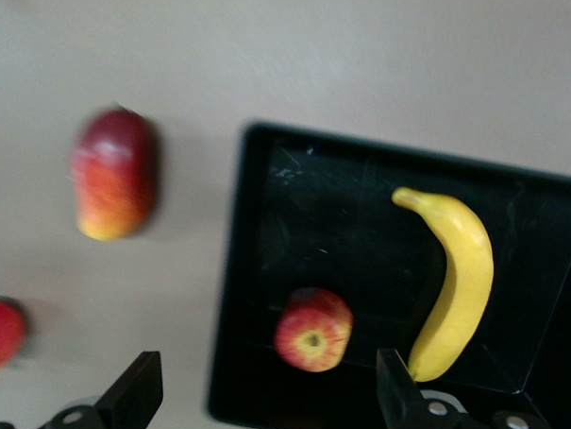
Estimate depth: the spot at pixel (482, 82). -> Close to 31 centimetres.
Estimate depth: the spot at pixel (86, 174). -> Close to 31 centimetres.
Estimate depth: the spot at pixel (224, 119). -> Close to 34 centimetres.
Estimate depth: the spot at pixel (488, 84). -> Close to 31 centimetres.
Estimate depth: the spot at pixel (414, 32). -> Close to 31 centimetres.
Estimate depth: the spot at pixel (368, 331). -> Close to 38 centimetres.
